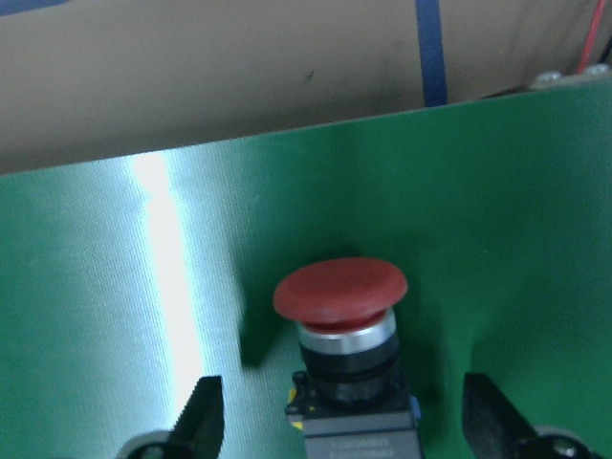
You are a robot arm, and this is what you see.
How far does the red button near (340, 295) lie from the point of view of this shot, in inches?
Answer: Close to 5 inches.
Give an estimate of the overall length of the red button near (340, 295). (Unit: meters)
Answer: I'd put the red button near (340, 295) at 0.04 meters.
